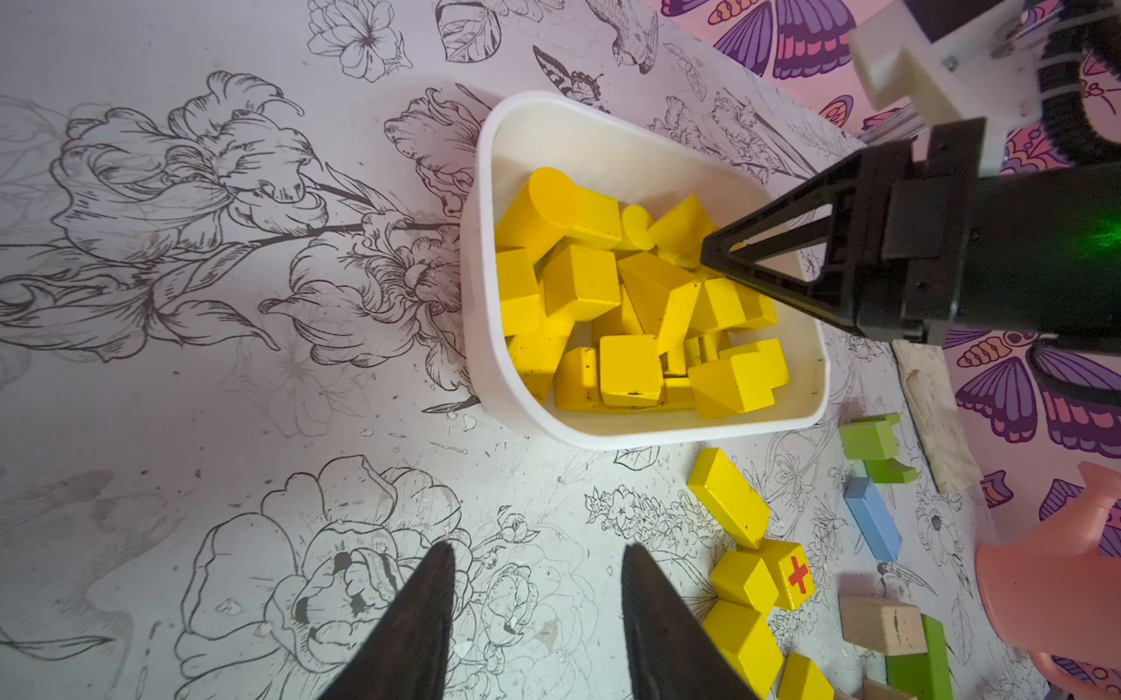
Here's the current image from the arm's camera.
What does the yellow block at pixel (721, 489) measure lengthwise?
Roughly 65 mm at its longest.

